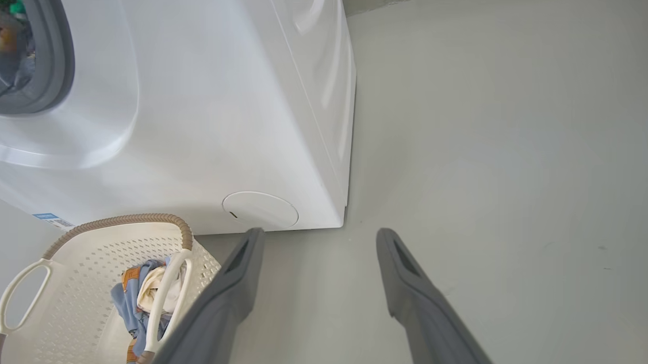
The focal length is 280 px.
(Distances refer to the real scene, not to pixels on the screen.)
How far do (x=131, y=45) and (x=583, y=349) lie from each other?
0.483 metres

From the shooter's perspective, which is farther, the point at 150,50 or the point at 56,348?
the point at 56,348

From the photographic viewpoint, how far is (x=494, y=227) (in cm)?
37.0

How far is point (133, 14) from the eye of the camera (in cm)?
18.4

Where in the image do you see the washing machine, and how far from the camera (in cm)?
(202, 99), 23.7 cm

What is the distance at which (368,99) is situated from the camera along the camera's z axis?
1.982 feet

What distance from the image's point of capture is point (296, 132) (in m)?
0.264

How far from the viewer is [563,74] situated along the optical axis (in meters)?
0.498

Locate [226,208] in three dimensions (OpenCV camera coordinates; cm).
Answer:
(-13.7, 3.8, 39.2)

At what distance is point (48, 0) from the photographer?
0.197m

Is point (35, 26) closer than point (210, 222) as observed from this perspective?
Yes

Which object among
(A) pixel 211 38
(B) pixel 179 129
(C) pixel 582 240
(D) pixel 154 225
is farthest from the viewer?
(D) pixel 154 225

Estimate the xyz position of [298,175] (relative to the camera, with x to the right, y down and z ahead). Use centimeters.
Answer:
(-2.8, -0.6, 31.3)

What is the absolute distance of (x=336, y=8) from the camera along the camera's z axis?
51.9cm

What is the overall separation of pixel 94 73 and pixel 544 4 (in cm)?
86.4

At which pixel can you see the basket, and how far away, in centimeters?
[116, 221], 39.2 centimeters

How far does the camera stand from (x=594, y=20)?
0.562 m

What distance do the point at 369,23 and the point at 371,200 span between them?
23.94 inches

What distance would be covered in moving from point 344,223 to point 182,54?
0.308 meters
